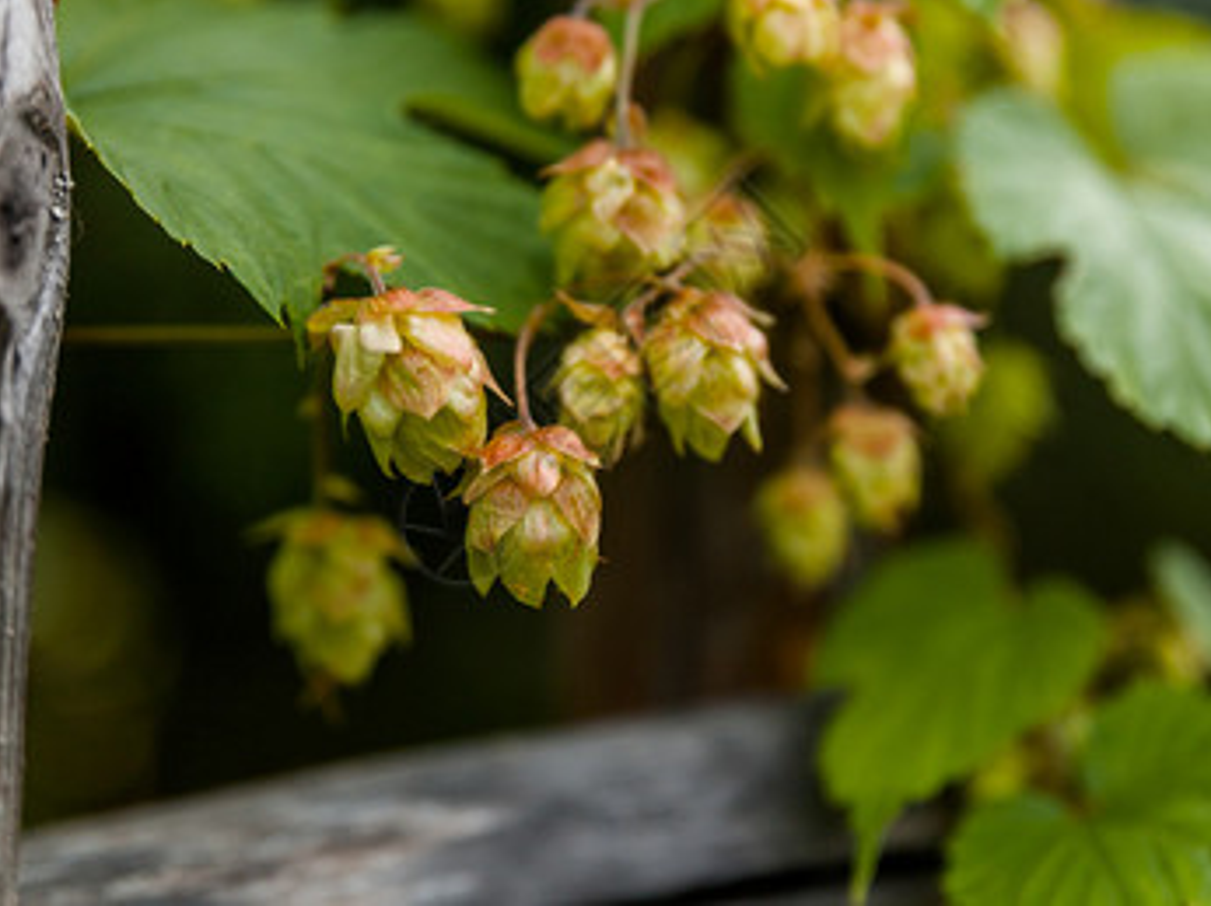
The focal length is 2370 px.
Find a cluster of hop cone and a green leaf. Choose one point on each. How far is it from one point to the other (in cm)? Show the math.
Cluster of hop cone: at (624, 334), depth ≈ 35.2 cm
Green leaf: at (295, 138), depth ≈ 39.2 cm
Offset across the image ≈ 6.4 cm
Depth offset = 39.2 - 35.2 = 4.0 cm
Distance = √(offset across the image² + depth offset²) = √(6.4² + 4.0²) = 7.5 cm
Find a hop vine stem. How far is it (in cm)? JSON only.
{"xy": [635, 22], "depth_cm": 37.8}
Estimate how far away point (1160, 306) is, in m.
0.423
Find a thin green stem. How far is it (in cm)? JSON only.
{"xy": [173, 334], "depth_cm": 37.3}
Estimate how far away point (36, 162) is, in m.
0.307
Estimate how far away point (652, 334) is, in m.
0.348
